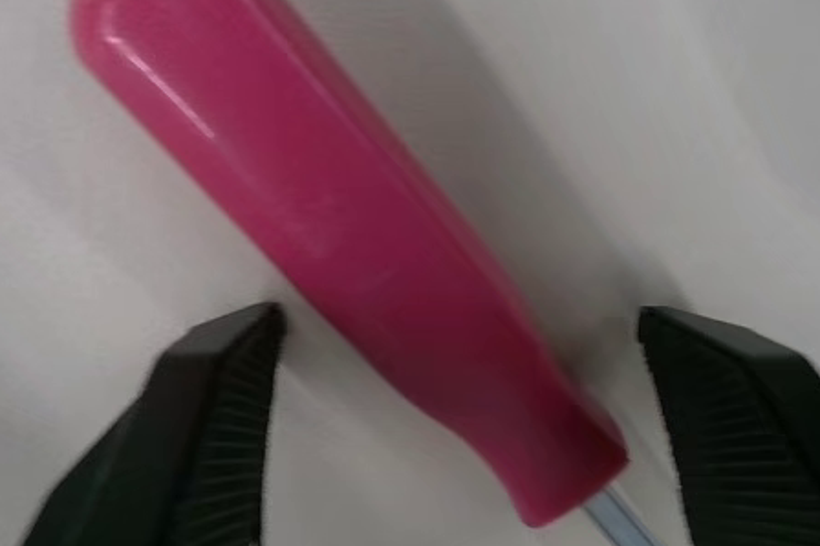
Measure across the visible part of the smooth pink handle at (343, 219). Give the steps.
Physical size ~ 1.9 cm
Edges: (284, 271), (412, 159)
Apparent size = sqrt((412 - 284)**2 + (271 - 159)**2) = 170 px
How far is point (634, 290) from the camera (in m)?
0.103
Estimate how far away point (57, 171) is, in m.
0.088
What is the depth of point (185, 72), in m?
0.072
